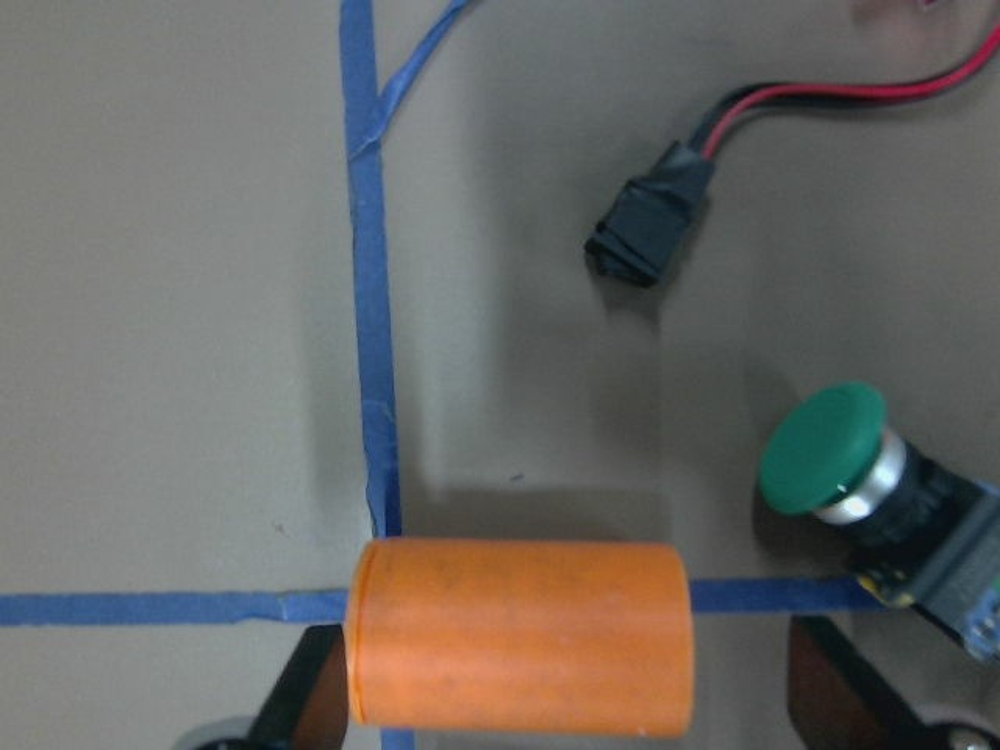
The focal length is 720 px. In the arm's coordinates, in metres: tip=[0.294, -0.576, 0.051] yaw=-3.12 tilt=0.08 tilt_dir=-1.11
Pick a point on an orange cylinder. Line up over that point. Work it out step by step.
Orange cylinder: pixel (521, 635)
Going straight down, the gripper lands at: (560, 637)
Error right in the picture: about -0.008 m
Error up in the picture: about 0.001 m
Picture right, in the arm's axes = (cos(yaw), sin(yaw)) = (cos(-3.12), sin(-3.12)) = (-1.000, -0.022)
Picture up, in the arm's axes = (-sin(yaw), cos(yaw)) = (0.022, -1.000)
Move = error right * picture right + error up * picture up = -0.008 * (-1.000, -0.022) + 0.001 * (0.022, -1.000) = (0.008, -0.001) m
Target = tip + move = (0.294, -0.576) + (0.008, -0.001) = (0.302, -0.577) m
Distance to move = sqrt(0.008^2 + (-0.001)^2) = 0.008 m
Already lined up (within 0.02 m)? 0.008 < 0.02, so yes
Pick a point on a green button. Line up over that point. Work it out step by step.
Green button: pixel (828, 455)
Going straight down, the gripper lands at: (560, 637)
Error right in the picture: about 0.066 m
Error up in the picture: about 0.037 m
Picture right, in the arm's axes = (cos(yaw), sin(yaw)) = (cos(-3.12), sin(-3.12)) = (-1.000, -0.022)
Picture up, in the arm's axes = (-sin(yaw), cos(yaw)) = (0.022, -1.000)
Move = error right * picture right + error up * picture up = 0.066 * (-1.000, -0.022) + 0.037 * (0.022, -1.000) = (-0.065, -0.038) m
Target = tip + move = (0.294, -0.576) + (-0.065, -0.038) = (0.229, -0.614) m
Distance to move = sqrt((-0.065)^2 + (-0.038)^2) = 0.075 m
Already lined up (within 0.02 m)? 0.075 >= 0.02, so no
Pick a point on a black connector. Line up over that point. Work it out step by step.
Black connector: pixel (649, 235)
Going straight down, the gripper lands at: (560, 637)
Error right in the picture: about 0.026 m
Error up in the picture: about 0.092 m
Picture right, in the arm's axes = (cos(yaw), sin(yaw)) = (cos(-3.12), sin(-3.12)) = (-1.000, -0.022)
Picture up, in the arm's axes = (-sin(yaw), cos(yaw)) = (0.022, -1.000)
Move = error right * picture right + error up * picture up = 0.026 * (-1.000, -0.022) + 0.092 * (0.022, -1.000) = (-0.024, -0.093) m
Target = tip + move = (0.294, -0.576) + (-0.024, -0.093) = (0.270, -0.669) m
Distance to move = sqrt((-0.024)^2 + (-0.093)^2) = 0.096 m
Already lined up (within 0.02 m)? 0.096 >= 0.02, so no
